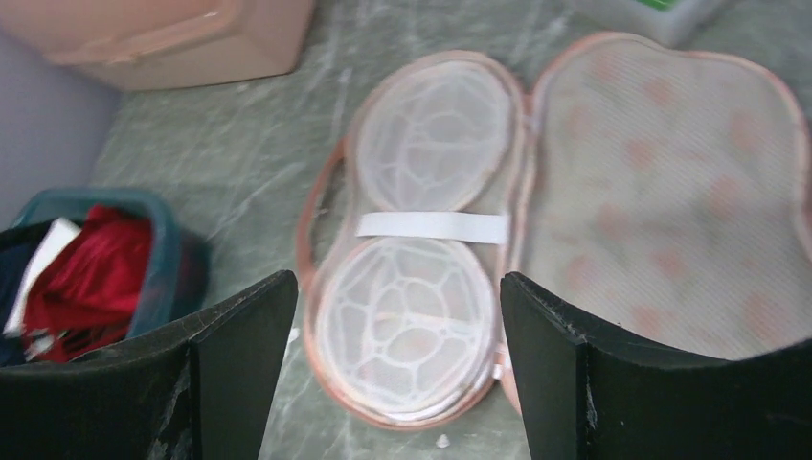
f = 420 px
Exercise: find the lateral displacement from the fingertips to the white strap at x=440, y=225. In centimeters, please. Estimate: 2.7 cm to the right.
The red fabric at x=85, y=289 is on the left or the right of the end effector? Left, that's it.
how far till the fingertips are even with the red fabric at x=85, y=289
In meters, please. I'd say 0.138 m.
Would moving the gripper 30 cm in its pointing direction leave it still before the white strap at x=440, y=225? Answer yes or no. no
